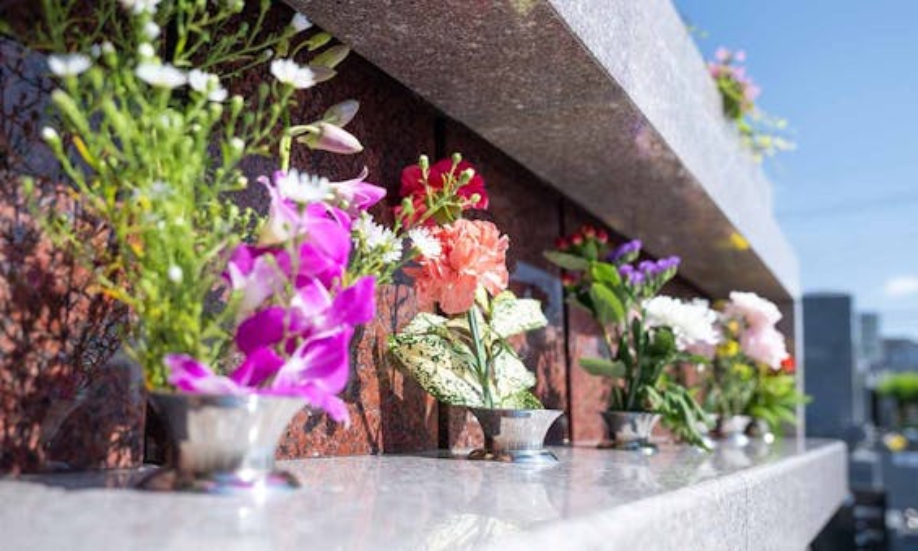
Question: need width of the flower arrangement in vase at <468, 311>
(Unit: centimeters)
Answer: roughly 11.0 centimeters

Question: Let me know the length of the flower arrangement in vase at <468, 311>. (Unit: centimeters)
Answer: roughly 23.0 centimeters

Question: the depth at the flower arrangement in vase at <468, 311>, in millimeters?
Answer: roughly 1021 millimeters

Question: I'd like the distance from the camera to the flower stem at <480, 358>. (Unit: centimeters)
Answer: roughly 102.1 centimeters

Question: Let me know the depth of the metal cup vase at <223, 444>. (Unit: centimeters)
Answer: roughly 71.0 centimeters

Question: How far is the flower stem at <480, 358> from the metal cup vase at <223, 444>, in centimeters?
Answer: roughly 34.1 centimeters

